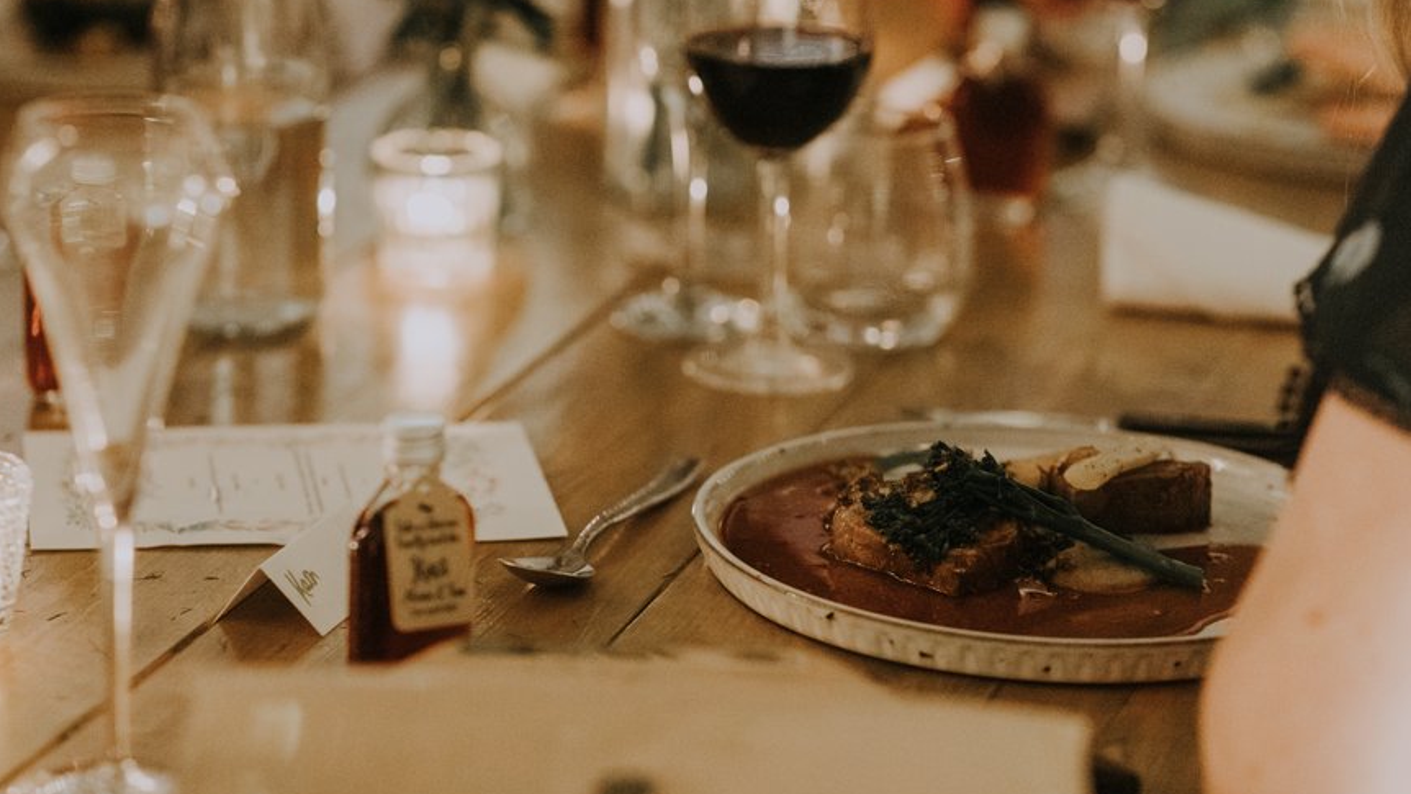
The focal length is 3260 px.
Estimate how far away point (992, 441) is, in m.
1.664
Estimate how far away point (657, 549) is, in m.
1.589
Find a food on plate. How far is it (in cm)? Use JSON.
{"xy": [1017, 518], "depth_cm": 148.4}
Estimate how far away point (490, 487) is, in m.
1.665
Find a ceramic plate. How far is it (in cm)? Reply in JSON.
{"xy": [968, 647], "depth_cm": 141.3}
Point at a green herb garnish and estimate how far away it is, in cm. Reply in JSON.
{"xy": [989, 498], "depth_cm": 147.6}
